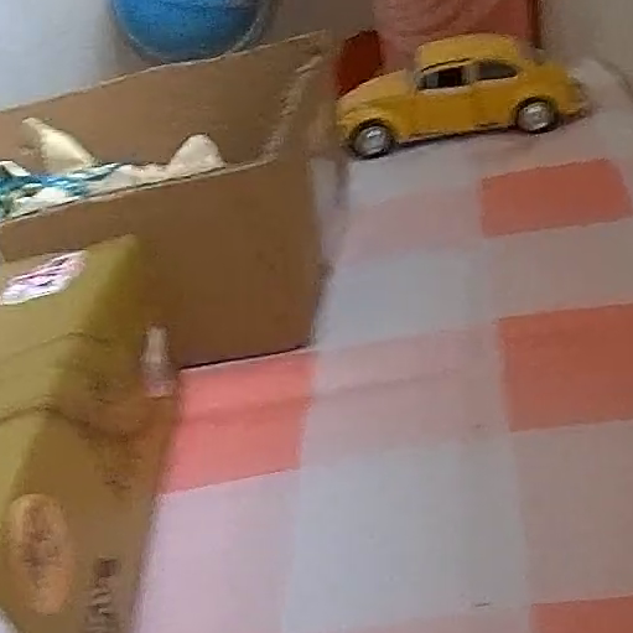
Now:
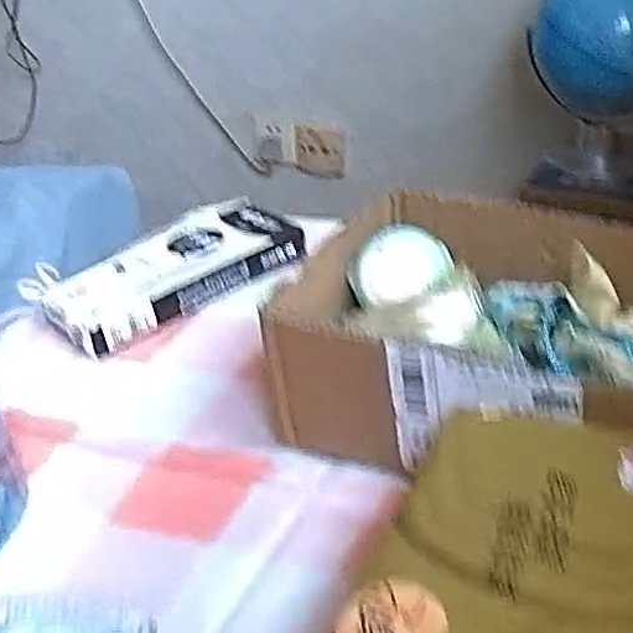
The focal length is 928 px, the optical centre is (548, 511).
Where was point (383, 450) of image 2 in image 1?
out of view
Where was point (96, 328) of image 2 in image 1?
out of view
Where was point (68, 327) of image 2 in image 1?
out of view
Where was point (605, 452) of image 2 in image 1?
out of view
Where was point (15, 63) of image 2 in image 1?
out of view
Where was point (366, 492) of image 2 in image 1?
out of view
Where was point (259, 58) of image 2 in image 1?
out of view
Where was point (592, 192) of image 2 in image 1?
hidden
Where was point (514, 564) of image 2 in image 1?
out of view
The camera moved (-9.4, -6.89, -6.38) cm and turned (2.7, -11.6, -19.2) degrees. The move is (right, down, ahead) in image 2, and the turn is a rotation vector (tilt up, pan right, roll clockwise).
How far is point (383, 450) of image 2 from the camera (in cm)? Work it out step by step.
In image 1: out of view, so can't triangulate
Estimated depth: about 37.1 cm
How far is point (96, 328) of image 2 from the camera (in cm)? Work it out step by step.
In image 1: out of view, so can't triangulate
Estimated depth: about 44.2 cm
